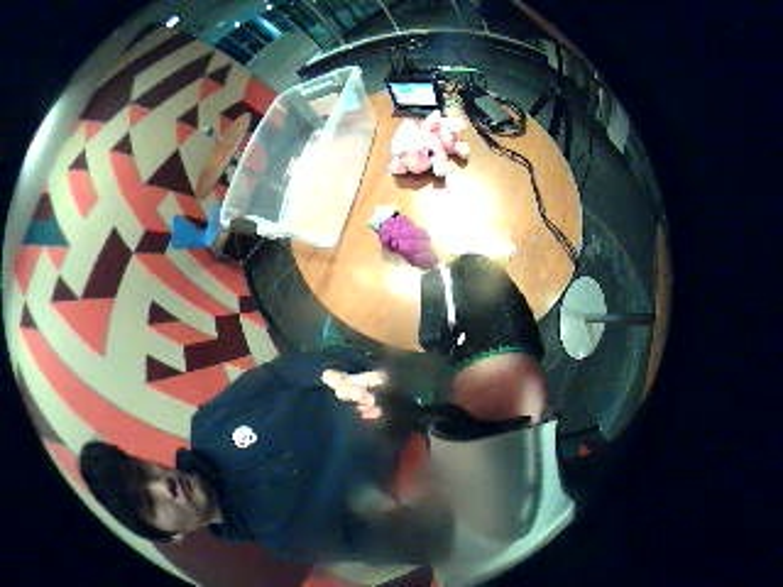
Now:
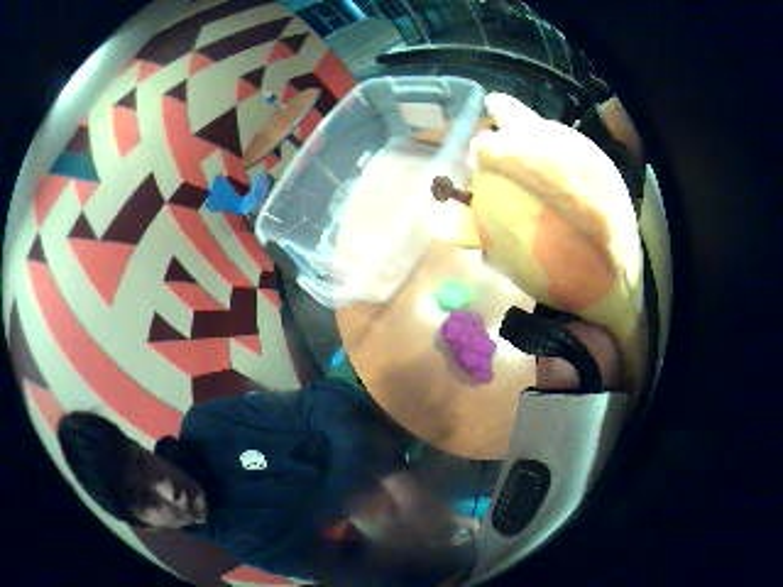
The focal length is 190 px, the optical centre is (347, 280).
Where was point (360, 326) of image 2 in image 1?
[323, 273]
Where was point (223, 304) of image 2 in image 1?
[210, 334]
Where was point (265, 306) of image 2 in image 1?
[251, 328]
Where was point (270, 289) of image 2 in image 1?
[252, 312]
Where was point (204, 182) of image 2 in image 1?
[164, 225]
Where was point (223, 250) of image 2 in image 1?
[197, 285]
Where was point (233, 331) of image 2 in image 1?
[226, 356]
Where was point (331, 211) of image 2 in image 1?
[279, 198]
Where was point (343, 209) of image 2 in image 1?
[288, 194]
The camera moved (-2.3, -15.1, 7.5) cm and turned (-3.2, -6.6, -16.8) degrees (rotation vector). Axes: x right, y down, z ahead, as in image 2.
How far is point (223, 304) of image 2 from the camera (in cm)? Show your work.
Match in image 1: (210, 334)
Lens distortion: too large to triangulate
Depth by eye ~ 140.7 cm
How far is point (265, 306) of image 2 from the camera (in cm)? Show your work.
Match in image 1: (251, 328)
Lens distortion: too large to triangulate
Depth by eye ~ 182.3 cm
